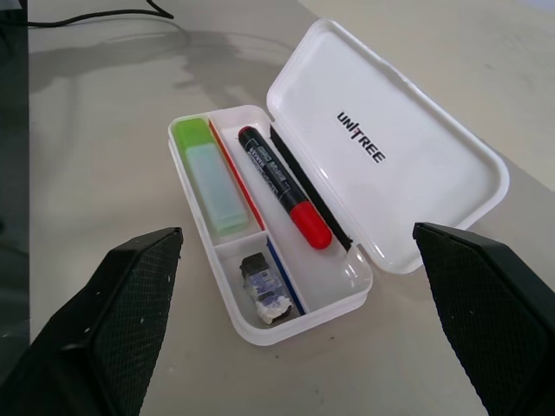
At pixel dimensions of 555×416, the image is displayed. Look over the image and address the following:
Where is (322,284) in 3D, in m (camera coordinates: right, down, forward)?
(0.032, 0.051, 0.225)

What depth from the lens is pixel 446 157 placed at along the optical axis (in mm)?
207

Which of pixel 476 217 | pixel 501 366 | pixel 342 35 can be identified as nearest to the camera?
pixel 501 366

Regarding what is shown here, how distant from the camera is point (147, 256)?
0.247 ft

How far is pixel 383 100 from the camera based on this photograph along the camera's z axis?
242mm

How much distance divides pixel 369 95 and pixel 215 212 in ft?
0.469

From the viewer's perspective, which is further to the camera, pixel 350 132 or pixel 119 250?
pixel 350 132

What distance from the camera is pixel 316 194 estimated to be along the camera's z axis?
0.900 feet

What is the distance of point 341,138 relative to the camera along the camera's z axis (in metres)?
0.269

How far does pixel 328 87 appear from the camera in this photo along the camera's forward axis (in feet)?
0.919

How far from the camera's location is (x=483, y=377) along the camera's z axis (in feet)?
0.228

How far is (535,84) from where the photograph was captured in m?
0.435

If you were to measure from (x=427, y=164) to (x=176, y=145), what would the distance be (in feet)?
0.647

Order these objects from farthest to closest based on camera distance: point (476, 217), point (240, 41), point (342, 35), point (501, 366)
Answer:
1. point (240, 41)
2. point (342, 35)
3. point (476, 217)
4. point (501, 366)

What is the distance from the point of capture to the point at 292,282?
0.216 m

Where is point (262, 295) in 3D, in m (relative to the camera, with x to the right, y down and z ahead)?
(-0.006, 0.053, 0.207)

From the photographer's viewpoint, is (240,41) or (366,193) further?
(240,41)

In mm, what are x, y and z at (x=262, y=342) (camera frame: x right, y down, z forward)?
(-6, 77, 194)

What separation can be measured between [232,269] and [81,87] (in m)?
0.279

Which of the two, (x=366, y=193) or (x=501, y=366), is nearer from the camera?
(x=501, y=366)

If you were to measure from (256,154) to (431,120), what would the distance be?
140 mm

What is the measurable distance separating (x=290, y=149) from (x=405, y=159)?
0.356 ft

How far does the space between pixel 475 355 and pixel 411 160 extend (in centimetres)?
17.3
